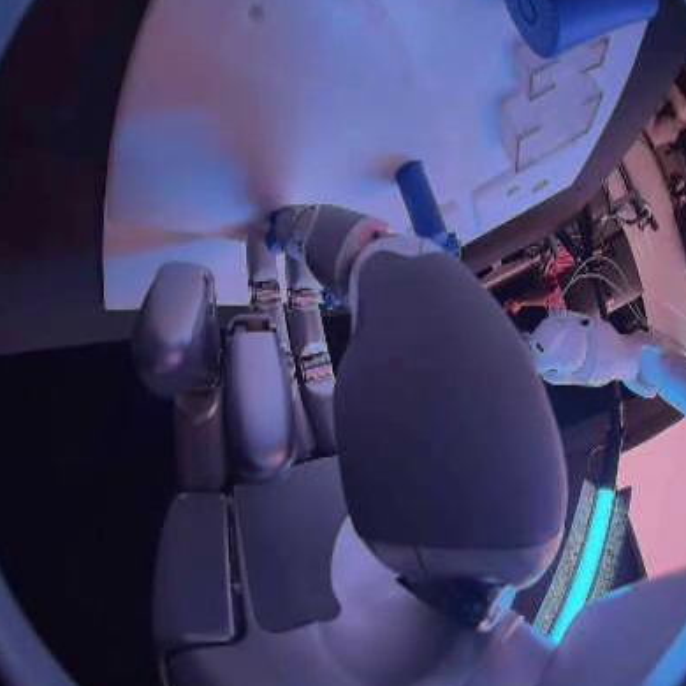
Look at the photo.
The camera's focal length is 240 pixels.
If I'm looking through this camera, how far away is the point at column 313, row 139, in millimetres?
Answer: About 84 mm.
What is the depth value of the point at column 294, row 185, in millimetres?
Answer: It's roughly 103 mm from the lens.
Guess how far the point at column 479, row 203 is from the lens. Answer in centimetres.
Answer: It's 18.3 cm away.
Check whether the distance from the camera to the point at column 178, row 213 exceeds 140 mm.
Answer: No.
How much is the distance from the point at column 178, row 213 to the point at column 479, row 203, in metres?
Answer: Roughly 0.232 m in a straight line.
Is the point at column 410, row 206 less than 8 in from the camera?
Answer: Yes.
